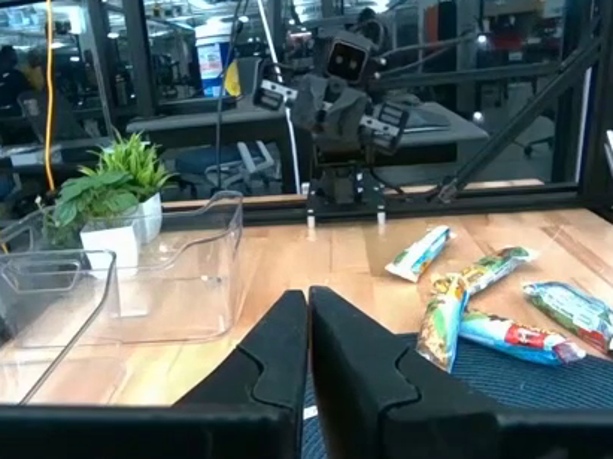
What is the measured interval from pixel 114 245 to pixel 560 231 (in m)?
0.587

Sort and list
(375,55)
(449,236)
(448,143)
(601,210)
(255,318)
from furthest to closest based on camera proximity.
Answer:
(448,143), (601,210), (449,236), (375,55), (255,318)

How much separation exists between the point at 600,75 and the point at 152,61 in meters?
0.933

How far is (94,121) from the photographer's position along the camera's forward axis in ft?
10.490

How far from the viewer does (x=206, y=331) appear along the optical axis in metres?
0.473

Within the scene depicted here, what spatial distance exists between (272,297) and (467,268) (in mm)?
213

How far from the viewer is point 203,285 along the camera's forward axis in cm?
45.1

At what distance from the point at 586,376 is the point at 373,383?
38.9cm

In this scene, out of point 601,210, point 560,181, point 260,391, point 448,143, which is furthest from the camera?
point 448,143

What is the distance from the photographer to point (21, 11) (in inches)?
119.05

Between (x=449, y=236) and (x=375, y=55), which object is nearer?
(x=375, y=55)

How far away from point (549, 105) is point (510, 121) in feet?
0.174

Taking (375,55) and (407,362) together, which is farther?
(375,55)

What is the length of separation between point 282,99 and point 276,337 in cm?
53.3

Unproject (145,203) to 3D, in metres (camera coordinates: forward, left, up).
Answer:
(0.707, 0.243, 0.039)

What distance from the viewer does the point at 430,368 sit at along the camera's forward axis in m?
0.070

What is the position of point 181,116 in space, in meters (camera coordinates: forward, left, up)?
(1.129, 0.300, 0.268)

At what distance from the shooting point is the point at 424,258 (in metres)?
0.577

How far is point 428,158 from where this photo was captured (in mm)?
1068

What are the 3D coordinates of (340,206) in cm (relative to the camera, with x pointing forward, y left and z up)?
(76.9, -5.1, 3.6)

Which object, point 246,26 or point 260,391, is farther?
point 246,26

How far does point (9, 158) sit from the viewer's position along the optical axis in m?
1.951

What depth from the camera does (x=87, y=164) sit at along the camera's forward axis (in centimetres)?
194.1
